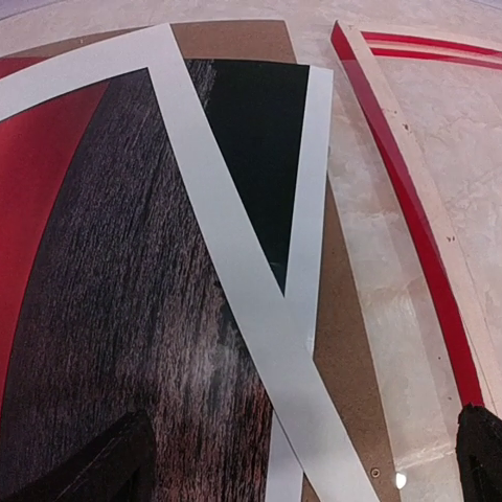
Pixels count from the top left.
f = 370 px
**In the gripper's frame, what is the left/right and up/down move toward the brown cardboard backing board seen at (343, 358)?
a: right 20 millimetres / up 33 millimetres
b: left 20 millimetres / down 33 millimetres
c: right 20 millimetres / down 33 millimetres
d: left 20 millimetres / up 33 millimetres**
c

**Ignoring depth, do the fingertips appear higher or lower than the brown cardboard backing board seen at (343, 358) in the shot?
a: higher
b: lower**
b

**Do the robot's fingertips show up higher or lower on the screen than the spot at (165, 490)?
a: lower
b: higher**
b

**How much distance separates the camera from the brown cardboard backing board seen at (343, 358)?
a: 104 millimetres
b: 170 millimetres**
b

